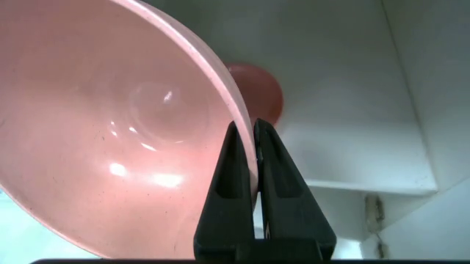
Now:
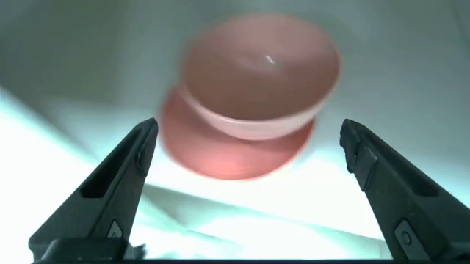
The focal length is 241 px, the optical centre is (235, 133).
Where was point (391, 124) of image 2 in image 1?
[328, 107]
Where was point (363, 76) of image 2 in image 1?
[307, 74]
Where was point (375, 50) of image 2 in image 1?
[316, 53]
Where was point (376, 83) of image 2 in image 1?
[316, 78]
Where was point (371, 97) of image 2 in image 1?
[313, 89]
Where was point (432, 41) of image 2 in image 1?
[358, 40]
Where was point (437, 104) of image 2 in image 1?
[361, 88]
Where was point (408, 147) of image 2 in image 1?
[340, 122]
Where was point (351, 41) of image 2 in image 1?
[297, 48]
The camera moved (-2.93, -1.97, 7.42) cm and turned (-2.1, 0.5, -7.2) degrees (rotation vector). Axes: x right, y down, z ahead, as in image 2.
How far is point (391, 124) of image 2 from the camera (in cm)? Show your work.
In image 1: (328, 107)
Lens distortion: small
Without the rotation = (328, 107) rotated by (2.1, -0.5, 7.2) degrees = (329, 110)
Parallax in x = 329 - 391 = -62 px
Pixels from centre = 329 - 235 = 94 px
Depth = (focal length * move right - pixels from centre * move ahead) / parallax = (241 * (-2.93) - 94 * 7.42) / (-62) = (-706.13 - 697.48) / (-62) = -1403.61 / (-62) = 22.6 cm
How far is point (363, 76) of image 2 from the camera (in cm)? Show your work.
In image 1: (307, 74)
Lens distortion: small
Without the rotation = (307, 74) rotated by (2.1, -0.5, 7.2) degrees = (313, 74)
Parallax in x = 313 - 363 = -50 px
Pixels from centre = 313 - 235 = 78 px
Depth = (focal length * move right - pixels from centre * move ahead) / parallax = (241 * (-2.93) - 78 * 7.42) / (-50) = (-706.13 - 578.76) / (-50) = -1284.89 / (-50) = 25.7 cm
